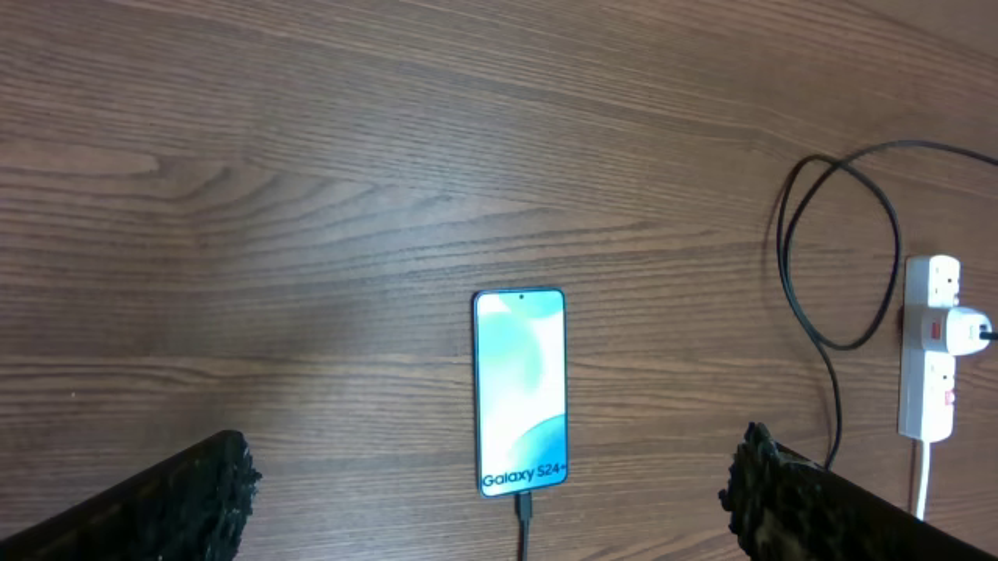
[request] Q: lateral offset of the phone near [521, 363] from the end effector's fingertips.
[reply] 1.7cm right
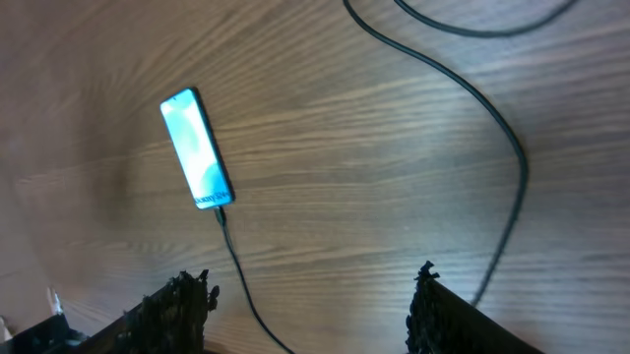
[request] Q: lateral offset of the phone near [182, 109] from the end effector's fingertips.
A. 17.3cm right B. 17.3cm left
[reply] B. 17.3cm left
